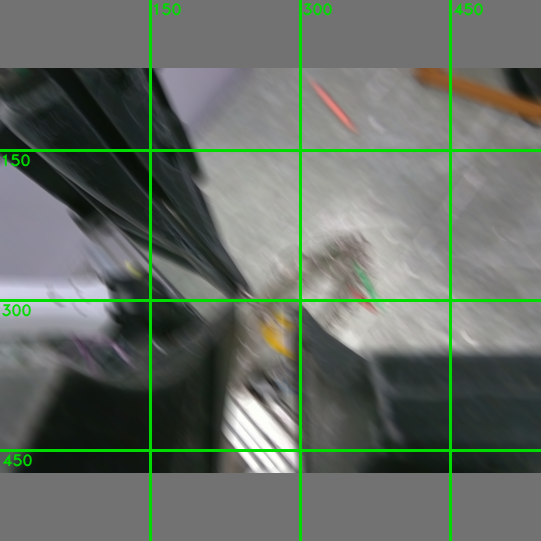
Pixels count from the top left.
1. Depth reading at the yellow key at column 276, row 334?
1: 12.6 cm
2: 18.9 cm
2
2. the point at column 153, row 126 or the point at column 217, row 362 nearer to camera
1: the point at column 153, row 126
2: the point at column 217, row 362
2
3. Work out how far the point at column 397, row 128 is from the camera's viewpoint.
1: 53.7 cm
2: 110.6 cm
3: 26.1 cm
1
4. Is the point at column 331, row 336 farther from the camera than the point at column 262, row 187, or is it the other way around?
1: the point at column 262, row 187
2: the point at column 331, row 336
1
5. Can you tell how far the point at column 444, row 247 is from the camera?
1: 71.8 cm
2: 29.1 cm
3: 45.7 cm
3
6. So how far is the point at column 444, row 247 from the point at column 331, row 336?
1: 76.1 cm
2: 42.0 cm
2
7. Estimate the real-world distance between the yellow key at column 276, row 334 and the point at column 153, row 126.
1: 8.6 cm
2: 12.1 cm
2
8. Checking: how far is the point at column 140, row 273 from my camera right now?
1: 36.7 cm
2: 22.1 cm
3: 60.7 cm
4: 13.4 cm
3
